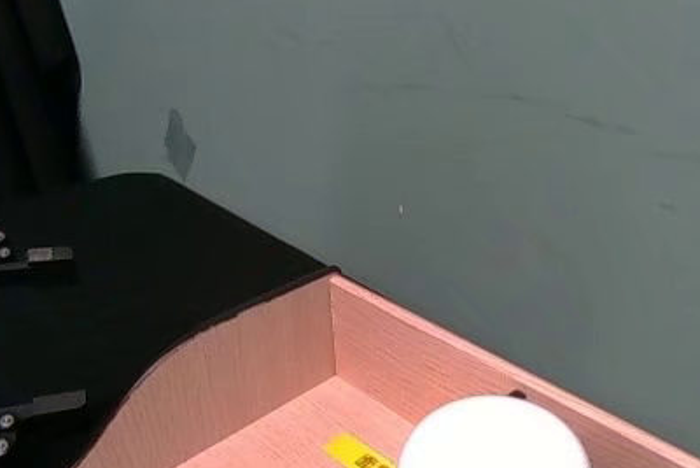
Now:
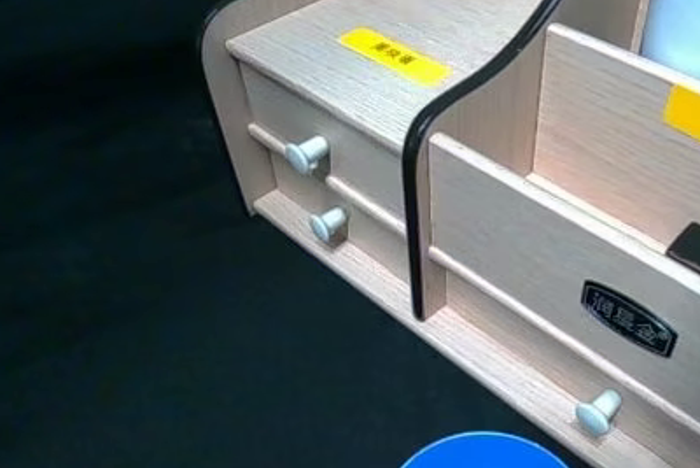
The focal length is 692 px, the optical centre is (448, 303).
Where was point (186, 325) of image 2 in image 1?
out of view
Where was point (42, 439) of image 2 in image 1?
out of view
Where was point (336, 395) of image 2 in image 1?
out of view
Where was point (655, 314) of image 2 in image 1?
out of view
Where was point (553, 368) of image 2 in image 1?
out of view
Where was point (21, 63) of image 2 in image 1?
out of view
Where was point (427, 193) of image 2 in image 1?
out of view
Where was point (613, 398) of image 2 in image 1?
out of view
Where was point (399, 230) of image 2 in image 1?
out of view
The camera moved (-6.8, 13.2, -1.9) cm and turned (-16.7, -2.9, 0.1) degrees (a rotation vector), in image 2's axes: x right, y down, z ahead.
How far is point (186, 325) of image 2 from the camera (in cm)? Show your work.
Same point in image 1: out of view, so can't triangulate
Depth ≈ 27.9 cm
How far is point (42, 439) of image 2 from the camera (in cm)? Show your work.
Same point in image 1: out of view, so can't triangulate
Depth ≈ 24.5 cm
